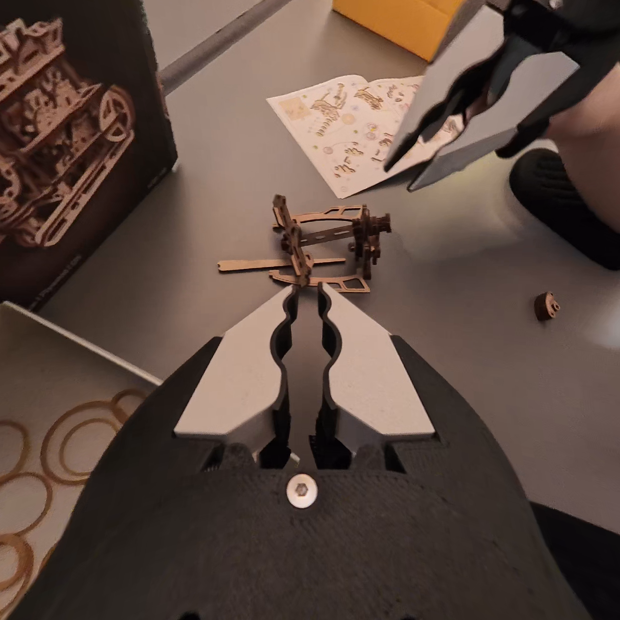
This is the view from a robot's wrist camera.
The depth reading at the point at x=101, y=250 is 18 cm.
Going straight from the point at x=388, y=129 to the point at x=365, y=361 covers 31 cm.
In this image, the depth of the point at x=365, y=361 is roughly 8 cm.
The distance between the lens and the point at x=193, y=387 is 8 cm.
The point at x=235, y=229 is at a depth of 21 cm.
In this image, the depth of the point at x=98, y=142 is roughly 14 cm.
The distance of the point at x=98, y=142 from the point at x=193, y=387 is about 16 cm.
